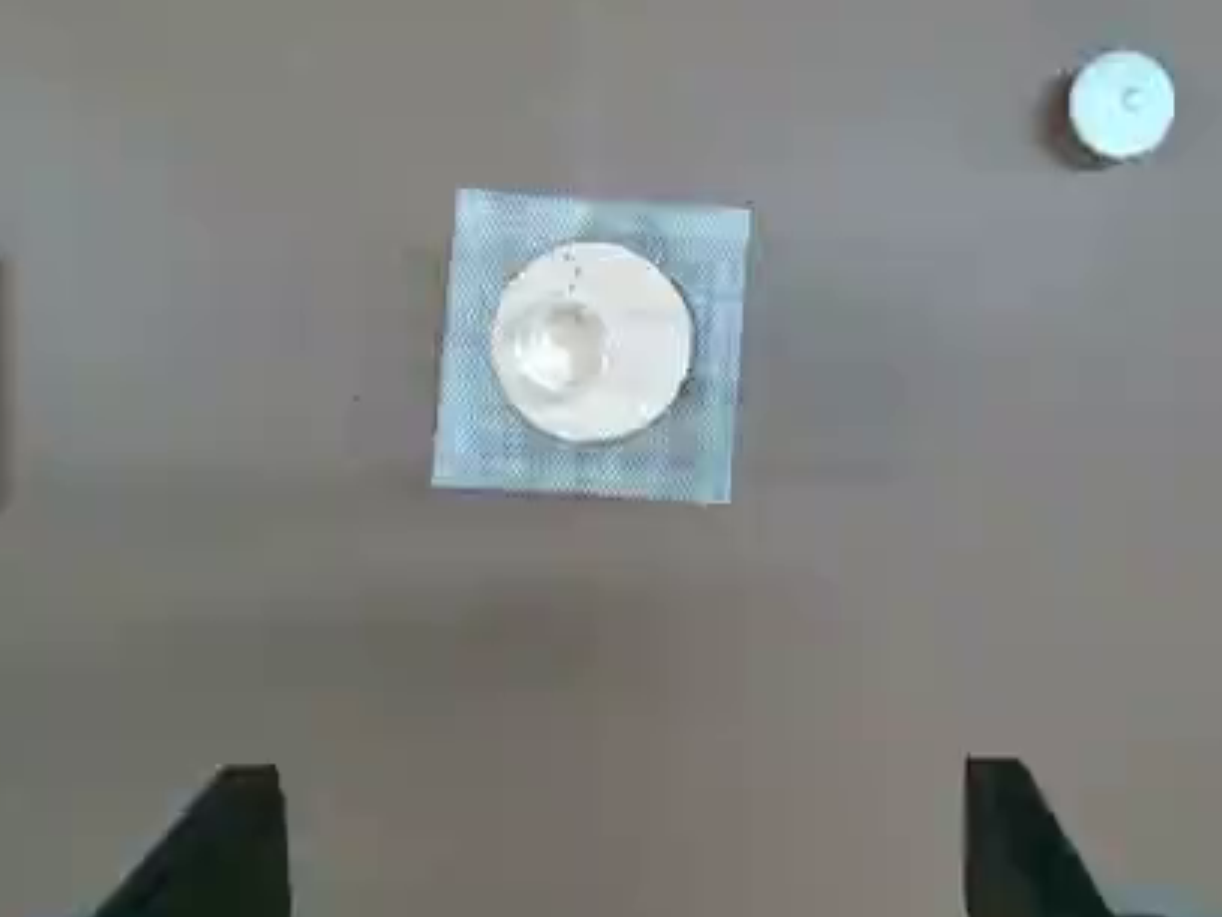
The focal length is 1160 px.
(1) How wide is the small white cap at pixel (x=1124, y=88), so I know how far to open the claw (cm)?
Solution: about 5 cm
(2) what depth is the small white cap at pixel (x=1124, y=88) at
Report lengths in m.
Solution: about 0.57 m
